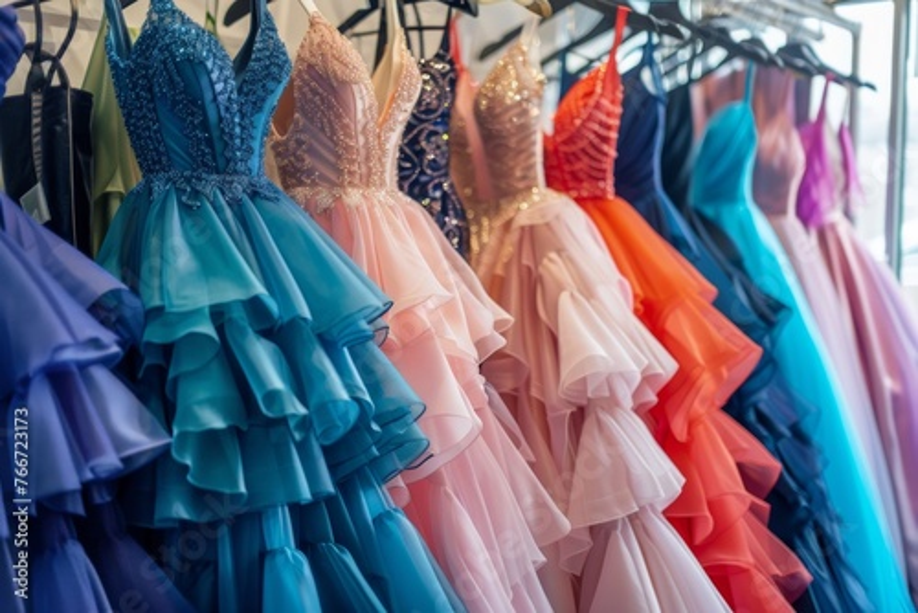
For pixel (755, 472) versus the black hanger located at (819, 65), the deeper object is the black hanger located at (819, 65).
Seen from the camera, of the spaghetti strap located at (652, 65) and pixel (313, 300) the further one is the spaghetti strap located at (652, 65).
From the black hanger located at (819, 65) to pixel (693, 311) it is 100 cm.
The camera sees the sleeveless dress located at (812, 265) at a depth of 381 cm.
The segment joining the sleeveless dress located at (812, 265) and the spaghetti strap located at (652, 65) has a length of 63 cm.
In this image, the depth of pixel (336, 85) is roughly 303 cm.
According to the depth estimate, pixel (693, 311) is 336 cm from the camera.
